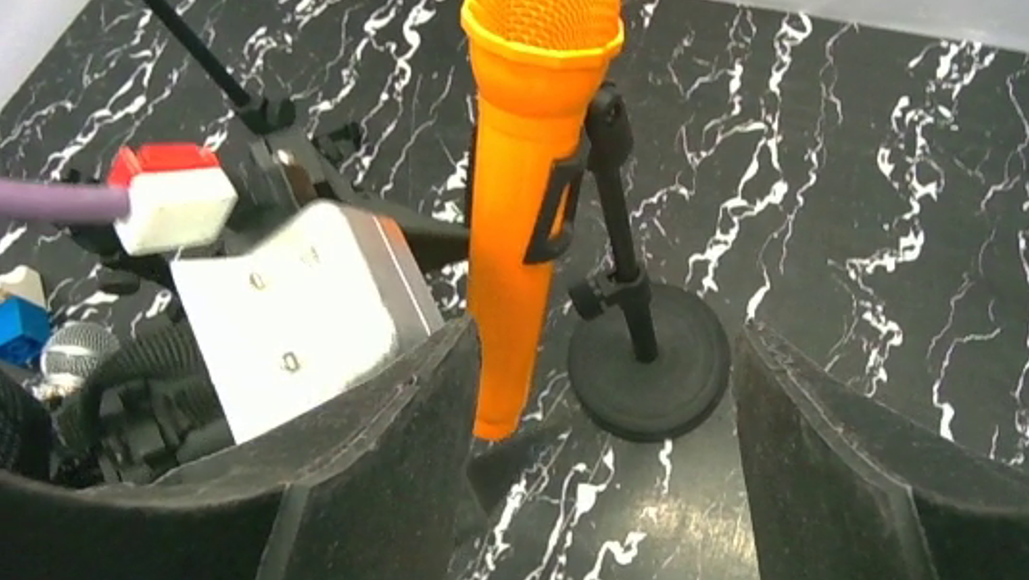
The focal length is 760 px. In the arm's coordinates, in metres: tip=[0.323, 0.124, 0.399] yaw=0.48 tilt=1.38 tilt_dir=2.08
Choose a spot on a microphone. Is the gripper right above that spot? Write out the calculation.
Microphone: pixel (540, 10)
Going straight down, the gripper lands at: (685, 559)
Error right in the image ~ -0.021 m
Error up in the image ~ 0.102 m
Image right, in the arm's axes = (cos(yaw), sin(yaw)) = (cos(0.48), sin(0.48)) = (0.887, 0.462)
Image up, in the arm's axes = (-sin(yaw), cos(yaw)) = (-0.462, 0.887)
Move = error right * image right + error up * image up = -0.021 * (0.887, 0.462) + 0.102 * (-0.462, 0.887) = (-0.066, 0.081) m
New position = tip + move = (0.323, 0.124) + (-0.066, 0.081) = (0.257, 0.205) m
Length of the move = sqrt((-0.066)**2 + 0.081**2) = 0.104 m
Lined up (within 0.02 m)? 0.104 >= 0.02, so no
